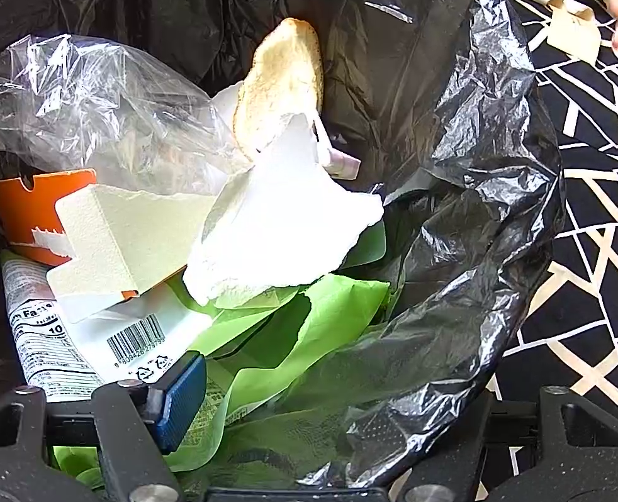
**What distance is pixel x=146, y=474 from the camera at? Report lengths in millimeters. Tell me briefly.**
Along the camera's viewing axis, pixel x=146, y=474 is 71 mm out.

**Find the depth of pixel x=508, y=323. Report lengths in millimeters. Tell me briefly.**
From the lens, pixel x=508, y=323 is about 86 mm away.

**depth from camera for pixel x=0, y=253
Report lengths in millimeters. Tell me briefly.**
The distance between the lens and pixel x=0, y=253 is 239 mm.

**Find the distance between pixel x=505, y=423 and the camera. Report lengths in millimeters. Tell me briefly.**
The camera sees pixel x=505, y=423 at a depth of 96 mm.

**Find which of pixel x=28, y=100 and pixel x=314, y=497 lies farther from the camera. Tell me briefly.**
Comparing pixel x=314, y=497 and pixel x=28, y=100, the more distant object is pixel x=28, y=100.

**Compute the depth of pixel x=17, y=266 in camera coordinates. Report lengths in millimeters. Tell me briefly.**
From where the picture was taken, pixel x=17, y=266 is about 229 mm away.

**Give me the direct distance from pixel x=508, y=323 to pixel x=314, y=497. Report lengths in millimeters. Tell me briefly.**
The Euclidean distance from pixel x=508, y=323 to pixel x=314, y=497 measures 46 mm.

